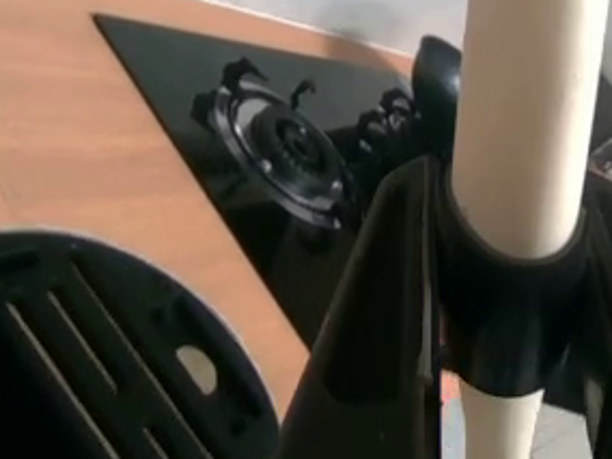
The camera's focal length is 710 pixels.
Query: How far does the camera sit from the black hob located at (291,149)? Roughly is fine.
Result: Roughly 83 centimeters.
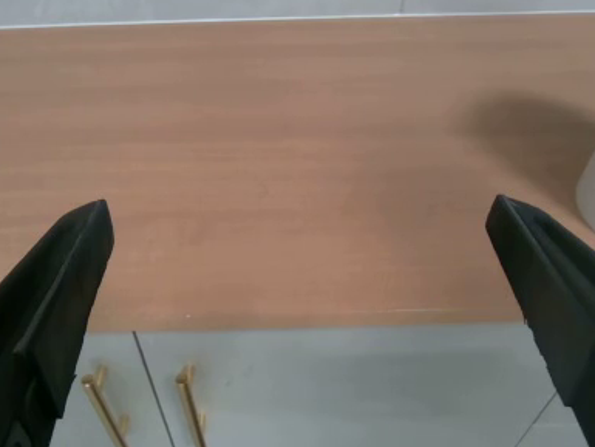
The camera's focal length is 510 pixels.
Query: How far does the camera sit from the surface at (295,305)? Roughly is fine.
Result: Roughly 39 centimeters.
